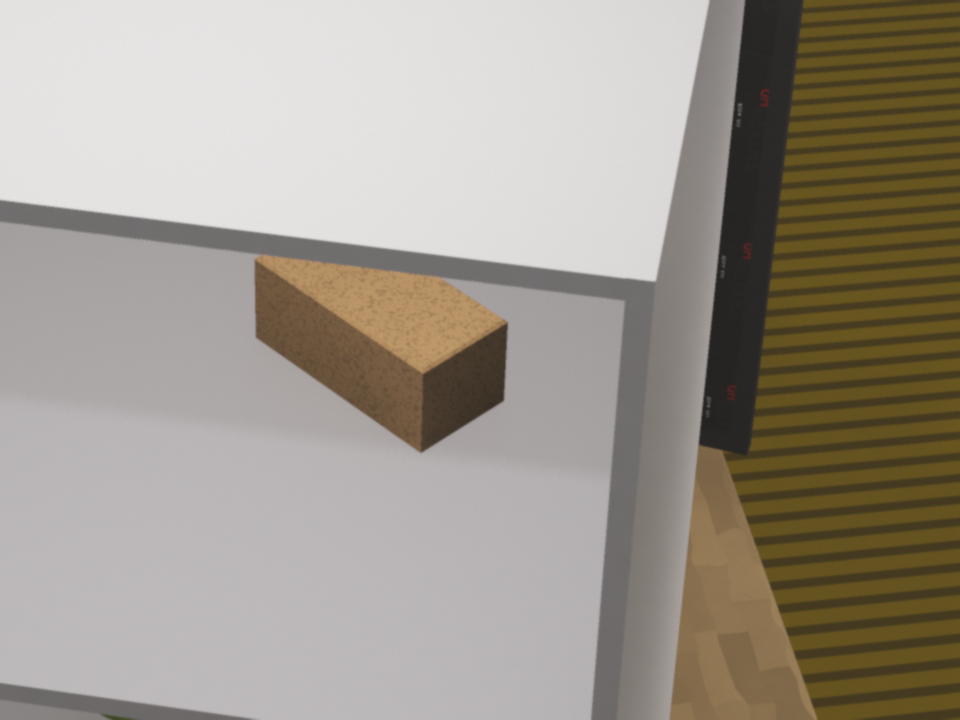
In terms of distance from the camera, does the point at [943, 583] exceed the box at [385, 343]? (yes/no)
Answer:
Yes
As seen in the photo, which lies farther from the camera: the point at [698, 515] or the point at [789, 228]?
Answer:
The point at [789, 228]
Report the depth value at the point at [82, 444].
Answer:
0.75 meters
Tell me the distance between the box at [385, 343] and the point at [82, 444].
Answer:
0.08 meters
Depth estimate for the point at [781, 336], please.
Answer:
3.07 meters
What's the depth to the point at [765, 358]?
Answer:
3.05 meters
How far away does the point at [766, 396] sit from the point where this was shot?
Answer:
3.00 meters
